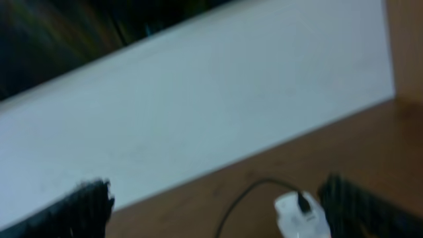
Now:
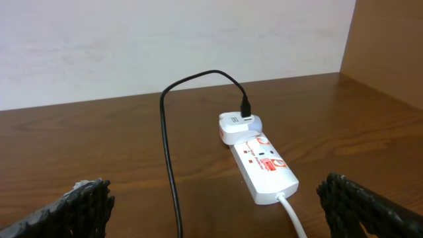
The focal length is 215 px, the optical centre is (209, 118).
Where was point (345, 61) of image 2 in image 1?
[398, 83]
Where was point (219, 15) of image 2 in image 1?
[243, 87]
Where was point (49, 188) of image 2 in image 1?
out of view
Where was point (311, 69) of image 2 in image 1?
[359, 102]
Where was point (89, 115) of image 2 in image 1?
[146, 219]
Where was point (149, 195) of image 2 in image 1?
out of view
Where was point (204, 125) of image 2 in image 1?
[261, 214]
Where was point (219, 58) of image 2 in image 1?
[255, 124]
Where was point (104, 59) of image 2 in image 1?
[148, 159]
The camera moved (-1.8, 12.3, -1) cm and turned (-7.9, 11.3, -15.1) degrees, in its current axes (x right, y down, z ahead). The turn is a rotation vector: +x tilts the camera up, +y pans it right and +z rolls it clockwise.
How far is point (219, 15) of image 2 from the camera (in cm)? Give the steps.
In image 1: (243, 87)
Lens distortion: small
Corrected for the turn = (243, 87) rotated by (7.9, -11.3, 15.1) degrees = (212, 62)
Shift in y = 62 - 15 = 47 px
Pixels from centre = 62 - 118 = -56 px
Depth = (focal length * move down - pixels from centre * move ahead) / shift = (215 * 12.3 - (-56) * (-1)) / 47 = (2644.5 - 56) / 47 = 2588.5 / 47 = 55.1 cm
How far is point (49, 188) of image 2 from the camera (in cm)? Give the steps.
In image 1: out of view, so can't triangulate
Depth: about 32.4 cm
